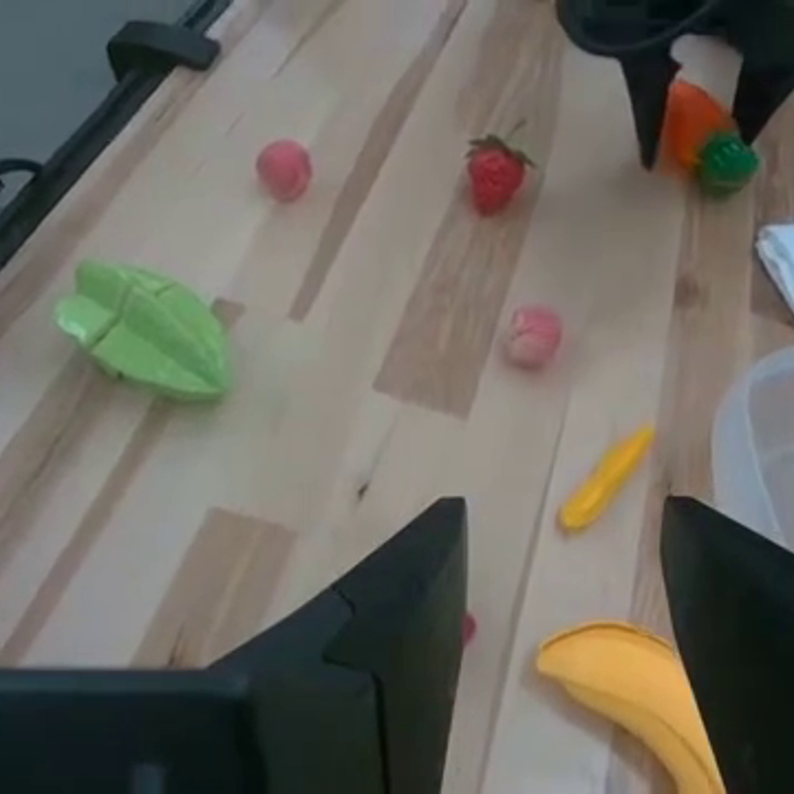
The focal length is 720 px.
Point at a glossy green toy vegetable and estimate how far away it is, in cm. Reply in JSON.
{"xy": [135, 318], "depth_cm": 28.8}
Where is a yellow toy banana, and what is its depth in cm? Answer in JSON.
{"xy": [612, 662], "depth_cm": 25.8}
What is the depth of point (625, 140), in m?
0.457
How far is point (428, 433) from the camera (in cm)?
32.3
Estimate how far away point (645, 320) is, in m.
0.379
